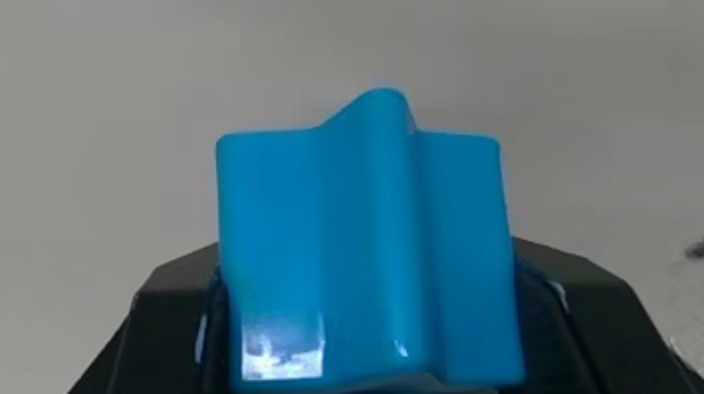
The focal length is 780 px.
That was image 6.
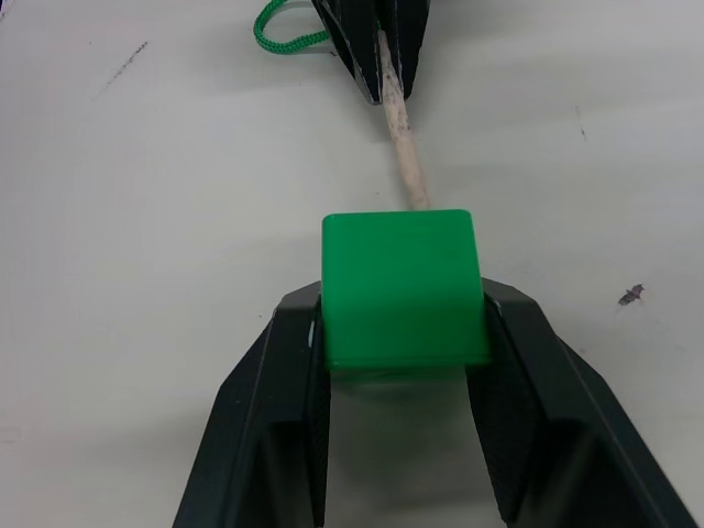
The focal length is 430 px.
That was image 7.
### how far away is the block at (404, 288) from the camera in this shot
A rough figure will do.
About 3 inches.

